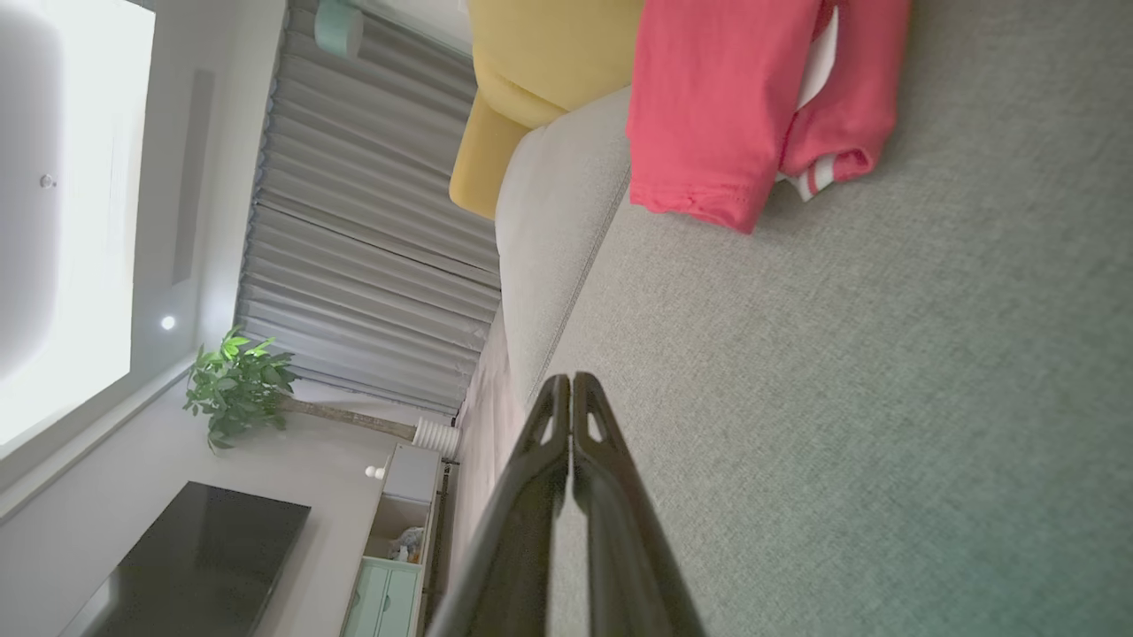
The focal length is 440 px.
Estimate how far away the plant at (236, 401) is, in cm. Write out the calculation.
Real size ≈ 77.8 cm
Endpoints: (227, 448), (250, 341)
Apparent size = √((250 - 227)² + (448 - 341)²) = 109 px
Distance from the camera = focal length × real size / apparent size = 440 × 77.8 / 109 = 314.1 cm
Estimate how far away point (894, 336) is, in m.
0.130
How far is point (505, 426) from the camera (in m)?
2.252
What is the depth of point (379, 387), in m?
4.045
